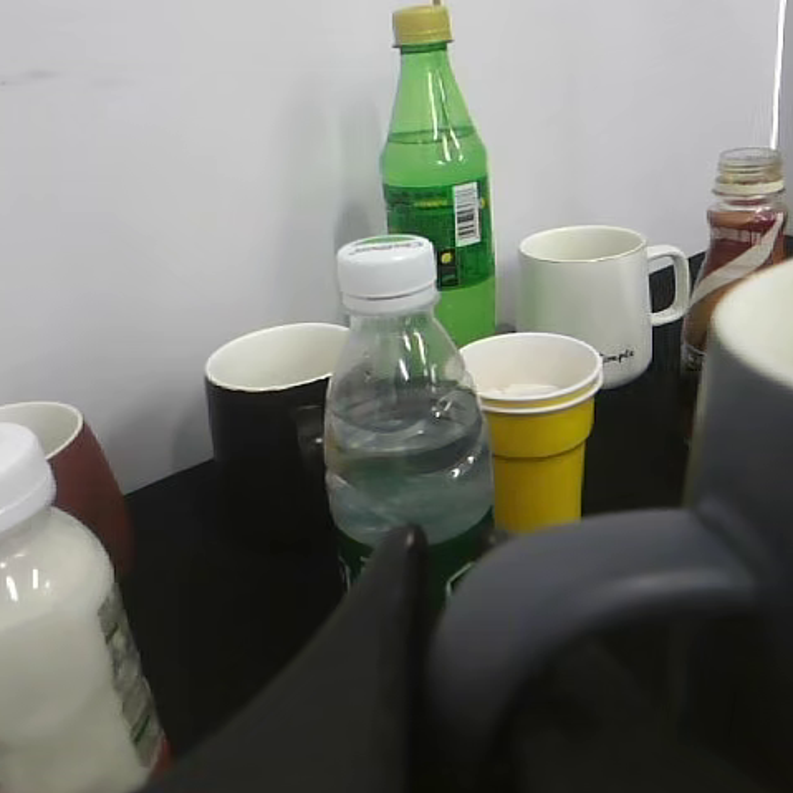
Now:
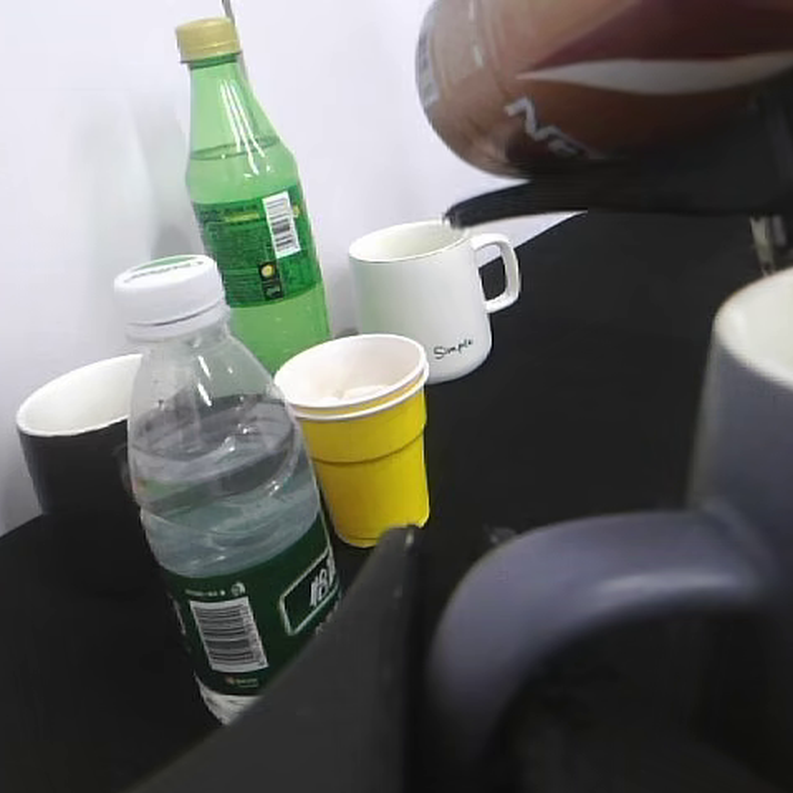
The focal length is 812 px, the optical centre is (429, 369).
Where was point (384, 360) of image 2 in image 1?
[560, 360]
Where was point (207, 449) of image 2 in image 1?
[400, 426]
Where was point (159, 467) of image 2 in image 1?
[350, 433]
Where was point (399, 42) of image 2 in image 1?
[597, 42]
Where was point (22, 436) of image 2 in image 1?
[208, 385]
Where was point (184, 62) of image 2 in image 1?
[397, 46]
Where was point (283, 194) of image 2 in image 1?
[472, 184]
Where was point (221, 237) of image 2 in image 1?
[407, 220]
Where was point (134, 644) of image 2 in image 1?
[288, 598]
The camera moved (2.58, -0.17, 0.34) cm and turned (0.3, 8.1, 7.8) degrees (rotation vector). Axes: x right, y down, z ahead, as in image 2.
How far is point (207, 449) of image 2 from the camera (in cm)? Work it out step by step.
Same point in image 1: (400, 426)
Lens distortion: small
Without the rotation = (400, 426) rotated by (-0.3, -8.1, -7.8) degrees = (293, 442)
Parallax in x = 293 − 207 = 86 px
Pixels from centre = 293 − 429 = -136 px
Depth = (focal length × move right − pixels from centre × move ahead) / parallax = (812 × 2.58 − (-136) × 0.34) / 86 = (2094.96 − (-46.24)) / 86 = 2141.2 / 86 = 24.9 cm
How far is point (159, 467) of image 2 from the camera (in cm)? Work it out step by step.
Same point in image 1: (350, 433)
Lens distortion: small
Without the rotation = (350, 433) rotated by (-0.3, -8.1, -7.8) degrees = (242, 457)
Parallax in x = 242 − 159 = 83 px
Pixels from centre = 242 − 429 = -187 px
Depth = (focal length × move right − pixels from centre × move ahead) / parallax = (812 × 2.58 − (-187) × 0.34) / 83 = (2094.96 − (-63.58)) / 83 = 2158.54 / 83 = 26.0 cm
